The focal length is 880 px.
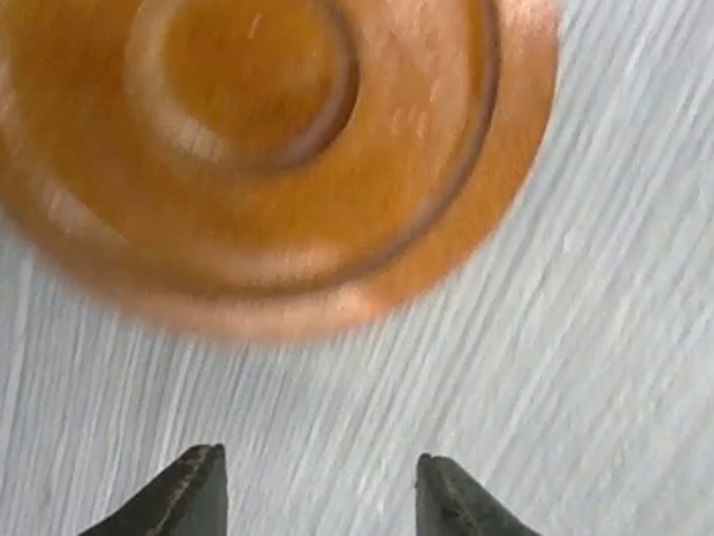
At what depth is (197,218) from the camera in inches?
6.74

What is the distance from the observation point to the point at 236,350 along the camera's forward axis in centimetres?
19.4

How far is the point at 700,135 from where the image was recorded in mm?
181

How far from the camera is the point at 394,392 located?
202mm

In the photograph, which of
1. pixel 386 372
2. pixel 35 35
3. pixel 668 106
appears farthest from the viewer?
pixel 386 372

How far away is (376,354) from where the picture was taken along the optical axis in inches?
7.77

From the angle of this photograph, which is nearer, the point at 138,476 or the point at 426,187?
the point at 426,187

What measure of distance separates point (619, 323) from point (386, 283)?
5.8cm

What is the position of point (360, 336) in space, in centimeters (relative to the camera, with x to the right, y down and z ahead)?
(0.1, 1.5, 19.5)

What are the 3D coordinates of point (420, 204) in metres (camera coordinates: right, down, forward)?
(0.012, -0.012, 0.172)

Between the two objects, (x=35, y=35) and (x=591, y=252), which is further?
(x=591, y=252)

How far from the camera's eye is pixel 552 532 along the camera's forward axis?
22.5cm

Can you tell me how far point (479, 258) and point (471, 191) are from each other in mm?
23

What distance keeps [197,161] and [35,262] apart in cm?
4.4

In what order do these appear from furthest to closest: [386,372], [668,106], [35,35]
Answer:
[386,372], [668,106], [35,35]

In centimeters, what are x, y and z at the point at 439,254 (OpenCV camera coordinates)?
(1.6, -0.2, 17.5)

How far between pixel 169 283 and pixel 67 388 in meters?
0.042

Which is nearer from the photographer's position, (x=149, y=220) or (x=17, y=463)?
(x=149, y=220)

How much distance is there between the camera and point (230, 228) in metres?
0.172

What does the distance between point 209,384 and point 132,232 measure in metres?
0.044

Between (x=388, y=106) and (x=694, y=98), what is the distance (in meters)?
0.062

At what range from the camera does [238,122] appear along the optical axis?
166mm

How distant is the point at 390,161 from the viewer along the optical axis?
0.169 meters
